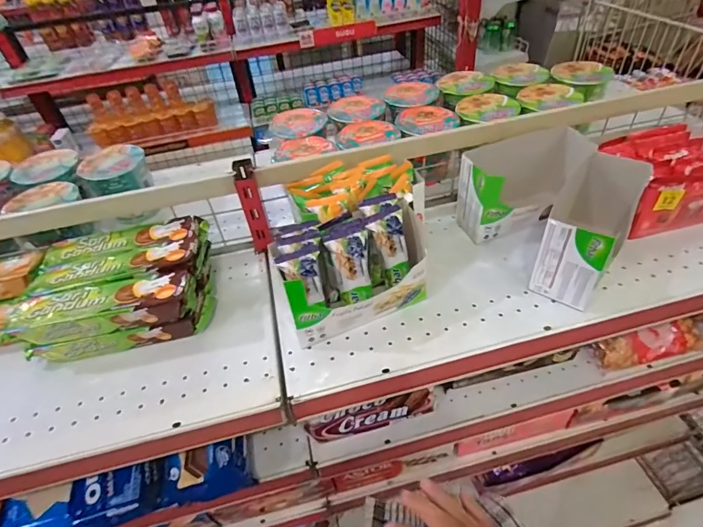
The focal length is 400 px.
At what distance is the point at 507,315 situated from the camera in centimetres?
52.1

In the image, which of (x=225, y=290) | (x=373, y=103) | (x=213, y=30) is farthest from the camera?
(x=213, y=30)

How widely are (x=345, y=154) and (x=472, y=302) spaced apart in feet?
0.922

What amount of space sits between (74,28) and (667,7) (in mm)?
2129

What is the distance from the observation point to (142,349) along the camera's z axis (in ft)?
1.734

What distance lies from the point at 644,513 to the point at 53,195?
1585 millimetres

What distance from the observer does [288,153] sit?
671mm

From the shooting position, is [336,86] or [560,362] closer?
[560,362]

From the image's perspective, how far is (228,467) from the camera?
538 mm

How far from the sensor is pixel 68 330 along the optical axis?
1.596ft

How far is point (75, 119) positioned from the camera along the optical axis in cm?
190.7

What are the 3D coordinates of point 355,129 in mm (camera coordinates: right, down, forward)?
(6, -235, 706)

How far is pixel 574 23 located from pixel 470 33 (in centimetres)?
55.5

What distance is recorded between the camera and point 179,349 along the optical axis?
1.738ft

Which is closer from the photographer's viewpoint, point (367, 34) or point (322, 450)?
point (322, 450)

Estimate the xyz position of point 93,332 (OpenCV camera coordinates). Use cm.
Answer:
(-32.0, 8.6, 49.9)

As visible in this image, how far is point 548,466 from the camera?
2.911 feet

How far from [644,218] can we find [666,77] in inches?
24.12

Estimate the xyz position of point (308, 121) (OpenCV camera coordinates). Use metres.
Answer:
(-0.079, -0.260, 0.736)

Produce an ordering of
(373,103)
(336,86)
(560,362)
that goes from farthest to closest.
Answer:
(336,86)
(373,103)
(560,362)

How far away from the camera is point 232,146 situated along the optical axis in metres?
2.123

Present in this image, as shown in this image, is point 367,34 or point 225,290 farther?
point 367,34

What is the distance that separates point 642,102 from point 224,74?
1744 mm
